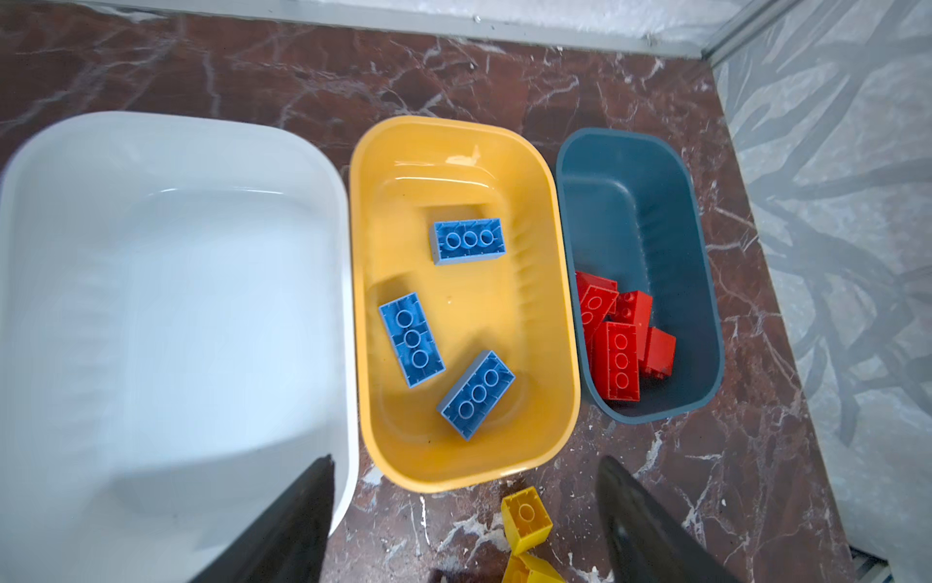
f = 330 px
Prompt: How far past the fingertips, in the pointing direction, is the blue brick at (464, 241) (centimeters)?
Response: 21.1 centimeters

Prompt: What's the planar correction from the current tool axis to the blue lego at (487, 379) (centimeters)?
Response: 2.2 centimeters to the right / 10.2 centimeters down

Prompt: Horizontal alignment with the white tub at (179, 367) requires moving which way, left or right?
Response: left

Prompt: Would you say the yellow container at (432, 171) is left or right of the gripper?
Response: left

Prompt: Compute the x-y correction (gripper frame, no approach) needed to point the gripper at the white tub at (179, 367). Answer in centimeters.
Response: 19.4 centimeters to the left / 5.8 centimeters down

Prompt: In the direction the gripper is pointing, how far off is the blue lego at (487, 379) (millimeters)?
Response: 158 millimeters

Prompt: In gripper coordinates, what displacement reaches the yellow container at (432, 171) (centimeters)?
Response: 2.5 centimeters to the left / 4.5 centimeters up / 25.0 centimeters forward

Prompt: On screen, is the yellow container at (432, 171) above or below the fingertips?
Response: above

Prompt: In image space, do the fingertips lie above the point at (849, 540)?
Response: yes

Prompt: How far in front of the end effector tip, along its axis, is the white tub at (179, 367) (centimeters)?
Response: 12.0 centimeters

